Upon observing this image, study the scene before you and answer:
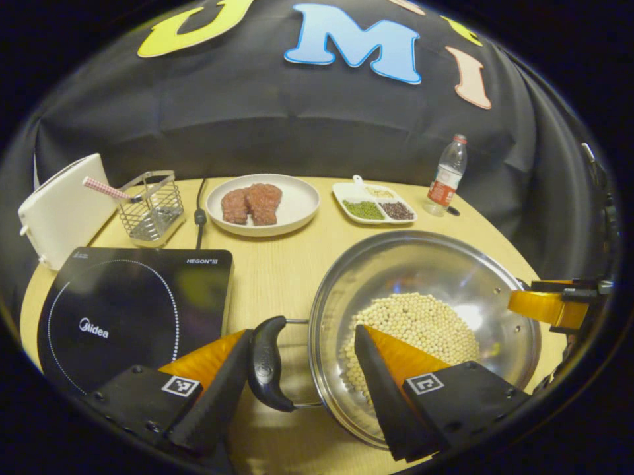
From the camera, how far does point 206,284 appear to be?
18.0 cm

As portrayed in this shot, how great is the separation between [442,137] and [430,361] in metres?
0.672

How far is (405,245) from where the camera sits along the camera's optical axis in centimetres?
24.1

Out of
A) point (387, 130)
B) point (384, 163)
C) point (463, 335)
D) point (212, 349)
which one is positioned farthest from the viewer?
point (384, 163)

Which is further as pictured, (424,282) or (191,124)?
(191,124)

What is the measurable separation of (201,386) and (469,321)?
0.304 m

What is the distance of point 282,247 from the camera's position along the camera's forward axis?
1.028ft

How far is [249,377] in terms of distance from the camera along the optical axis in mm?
103

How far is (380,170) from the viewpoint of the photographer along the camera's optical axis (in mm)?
554

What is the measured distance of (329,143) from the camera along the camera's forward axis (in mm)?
479

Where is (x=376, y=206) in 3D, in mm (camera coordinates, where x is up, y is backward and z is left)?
(72, -421, -123)

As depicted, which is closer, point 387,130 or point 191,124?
point 191,124

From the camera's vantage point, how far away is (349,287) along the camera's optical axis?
0.681 ft

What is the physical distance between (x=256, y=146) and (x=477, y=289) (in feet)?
1.785

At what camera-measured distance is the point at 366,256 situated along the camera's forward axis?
0.219 meters

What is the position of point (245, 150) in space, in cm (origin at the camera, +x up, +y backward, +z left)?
(24.1, -45.3, 17.0)

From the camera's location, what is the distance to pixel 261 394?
9.2 centimetres

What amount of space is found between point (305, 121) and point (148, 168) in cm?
43.8

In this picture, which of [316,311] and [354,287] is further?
[354,287]

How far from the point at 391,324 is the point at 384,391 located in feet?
0.491

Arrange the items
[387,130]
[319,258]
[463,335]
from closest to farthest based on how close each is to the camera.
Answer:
[463,335] → [319,258] → [387,130]

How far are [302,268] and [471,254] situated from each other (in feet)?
0.791

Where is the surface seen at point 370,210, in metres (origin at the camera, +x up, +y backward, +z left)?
(0.062, -0.411, -0.107)
